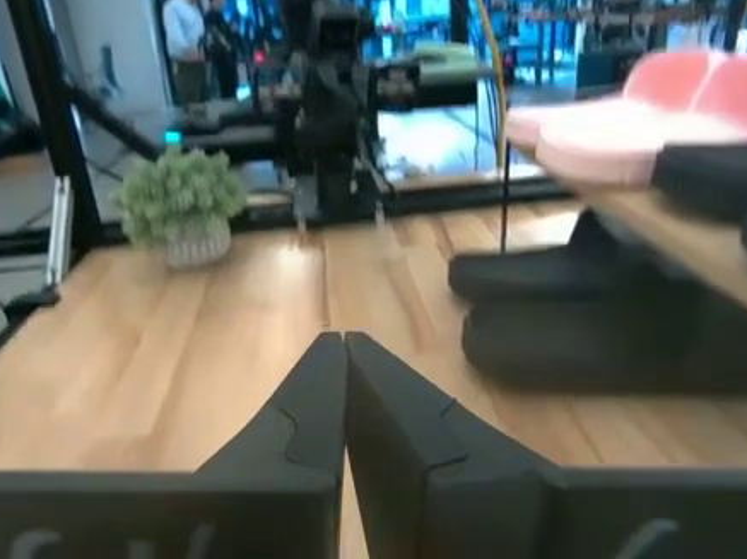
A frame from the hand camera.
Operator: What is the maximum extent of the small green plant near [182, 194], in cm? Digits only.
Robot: 14.3
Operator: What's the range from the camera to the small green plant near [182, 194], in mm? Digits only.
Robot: 621
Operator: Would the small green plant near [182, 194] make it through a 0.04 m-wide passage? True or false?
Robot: false
